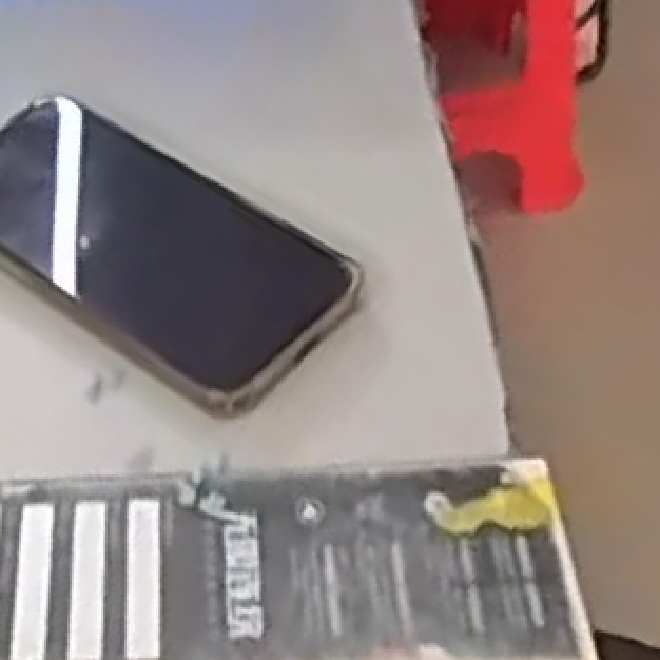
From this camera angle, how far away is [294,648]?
41.0 centimetres

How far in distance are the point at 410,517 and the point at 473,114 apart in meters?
1.30

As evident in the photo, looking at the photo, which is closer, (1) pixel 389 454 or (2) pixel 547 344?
(1) pixel 389 454

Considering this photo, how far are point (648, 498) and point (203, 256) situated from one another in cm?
156.0

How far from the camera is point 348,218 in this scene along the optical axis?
0.53 meters

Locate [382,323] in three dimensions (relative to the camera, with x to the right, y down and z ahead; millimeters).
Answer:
(18, -3, 494)

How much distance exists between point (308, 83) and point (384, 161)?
0.197 ft

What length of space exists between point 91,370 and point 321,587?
0.11 meters

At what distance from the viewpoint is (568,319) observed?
2.00m

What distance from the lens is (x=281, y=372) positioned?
0.47 m

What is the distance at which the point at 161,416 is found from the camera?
1.515 feet

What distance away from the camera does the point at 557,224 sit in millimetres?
1970

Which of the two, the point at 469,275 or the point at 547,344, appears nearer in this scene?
the point at 469,275

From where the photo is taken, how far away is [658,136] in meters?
1.99

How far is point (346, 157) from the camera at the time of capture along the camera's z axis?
1.787 feet

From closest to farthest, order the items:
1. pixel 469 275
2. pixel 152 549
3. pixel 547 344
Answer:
1. pixel 152 549
2. pixel 469 275
3. pixel 547 344

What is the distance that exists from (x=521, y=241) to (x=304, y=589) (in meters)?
1.58

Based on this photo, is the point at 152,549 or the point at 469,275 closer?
the point at 152,549

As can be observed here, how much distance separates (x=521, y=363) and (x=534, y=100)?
1.406 feet

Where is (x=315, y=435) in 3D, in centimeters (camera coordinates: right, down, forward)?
(-0.5, 3.4, 46.0)

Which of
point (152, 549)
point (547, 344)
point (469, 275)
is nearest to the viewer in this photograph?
point (152, 549)

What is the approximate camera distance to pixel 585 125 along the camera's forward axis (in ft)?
6.49

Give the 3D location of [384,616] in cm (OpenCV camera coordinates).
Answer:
(1.5, 8.3, 41.7)
